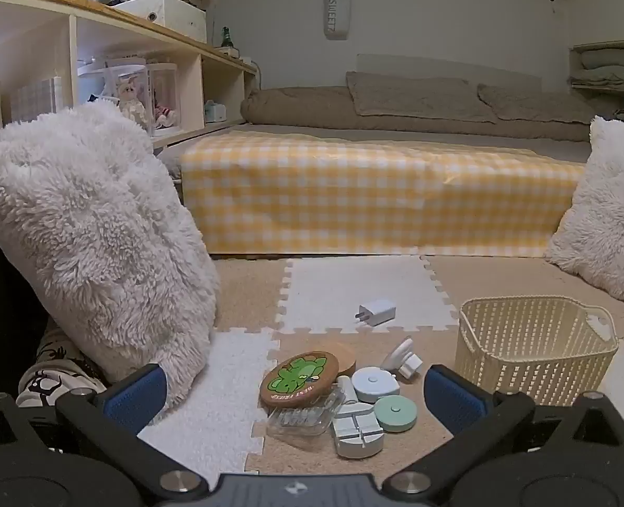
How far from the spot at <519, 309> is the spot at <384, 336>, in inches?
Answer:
8.0 inches
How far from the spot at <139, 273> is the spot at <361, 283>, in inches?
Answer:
17.3 inches
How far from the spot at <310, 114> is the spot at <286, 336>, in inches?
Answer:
58.0 inches
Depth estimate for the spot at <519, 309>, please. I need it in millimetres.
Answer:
461 millimetres
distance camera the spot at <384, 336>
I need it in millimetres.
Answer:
567 millimetres
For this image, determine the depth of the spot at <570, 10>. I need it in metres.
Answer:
1.720 metres
